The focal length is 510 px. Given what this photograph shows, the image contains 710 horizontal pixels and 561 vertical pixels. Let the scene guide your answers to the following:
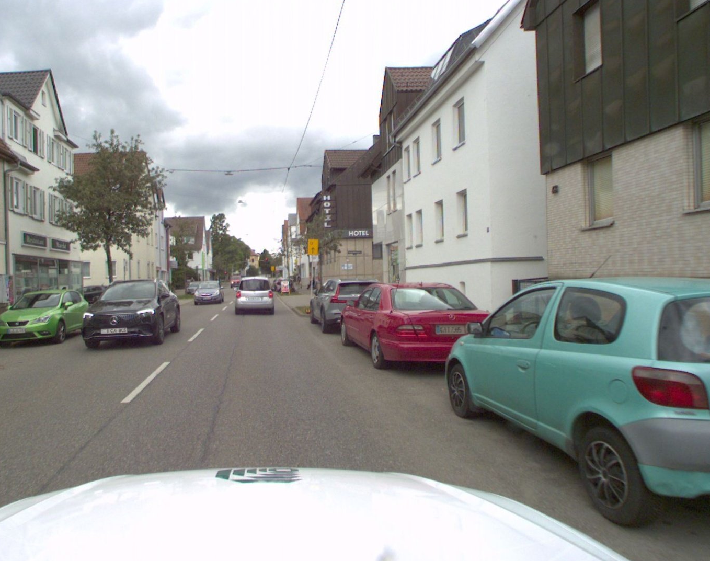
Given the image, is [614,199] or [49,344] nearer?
[614,199]

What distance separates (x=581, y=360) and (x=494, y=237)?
11232 millimetres

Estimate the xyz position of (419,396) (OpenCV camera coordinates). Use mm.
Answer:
(728, 1446, 6713)

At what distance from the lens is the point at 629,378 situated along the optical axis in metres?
3.45

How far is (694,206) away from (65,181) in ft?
80.6

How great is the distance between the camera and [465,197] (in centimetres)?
1690

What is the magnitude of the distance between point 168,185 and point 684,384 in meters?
22.1

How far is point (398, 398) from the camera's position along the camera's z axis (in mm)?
6577

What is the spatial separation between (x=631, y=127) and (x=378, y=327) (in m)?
5.33

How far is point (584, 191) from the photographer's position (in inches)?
430

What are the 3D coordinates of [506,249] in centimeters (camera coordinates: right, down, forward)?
(386, -82, 1477)

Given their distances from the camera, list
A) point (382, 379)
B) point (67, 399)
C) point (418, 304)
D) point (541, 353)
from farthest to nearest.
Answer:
point (418, 304)
point (382, 379)
point (67, 399)
point (541, 353)

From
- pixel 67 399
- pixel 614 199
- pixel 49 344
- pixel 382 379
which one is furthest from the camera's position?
pixel 49 344

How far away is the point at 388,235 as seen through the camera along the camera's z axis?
82.2 feet

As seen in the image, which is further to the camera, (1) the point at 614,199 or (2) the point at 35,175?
(2) the point at 35,175

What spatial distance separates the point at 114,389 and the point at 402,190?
17373 millimetres

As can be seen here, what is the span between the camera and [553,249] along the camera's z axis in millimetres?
11884

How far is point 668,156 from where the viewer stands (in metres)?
8.85

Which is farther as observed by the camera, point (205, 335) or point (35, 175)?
point (35, 175)

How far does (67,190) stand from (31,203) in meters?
1.67

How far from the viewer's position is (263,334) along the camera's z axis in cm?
1349

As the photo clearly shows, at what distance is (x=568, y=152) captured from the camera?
1116 centimetres

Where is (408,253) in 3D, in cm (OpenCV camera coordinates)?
(198, -110, 2213)
